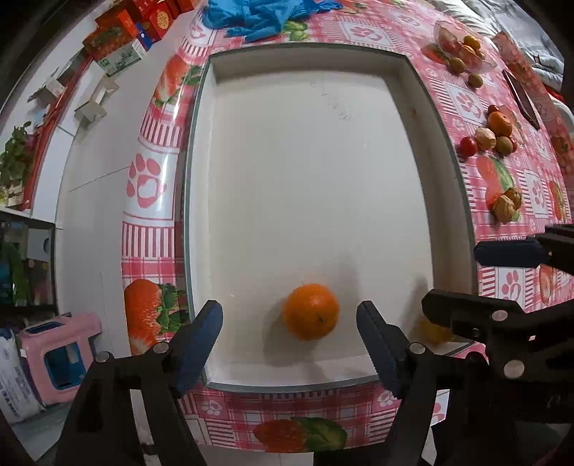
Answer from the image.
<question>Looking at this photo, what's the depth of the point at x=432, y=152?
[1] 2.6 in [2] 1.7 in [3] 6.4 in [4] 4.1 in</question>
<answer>[3] 6.4 in</answer>
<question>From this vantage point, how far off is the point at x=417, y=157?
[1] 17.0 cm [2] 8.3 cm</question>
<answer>[1] 17.0 cm</answer>
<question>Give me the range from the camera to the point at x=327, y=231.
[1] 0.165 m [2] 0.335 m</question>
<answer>[1] 0.165 m</answer>
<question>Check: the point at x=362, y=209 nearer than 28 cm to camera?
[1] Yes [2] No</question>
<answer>[1] Yes</answer>
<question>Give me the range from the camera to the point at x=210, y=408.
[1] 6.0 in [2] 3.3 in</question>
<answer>[1] 6.0 in</answer>
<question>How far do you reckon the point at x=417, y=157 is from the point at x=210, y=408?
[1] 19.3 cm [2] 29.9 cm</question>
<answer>[2] 29.9 cm</answer>
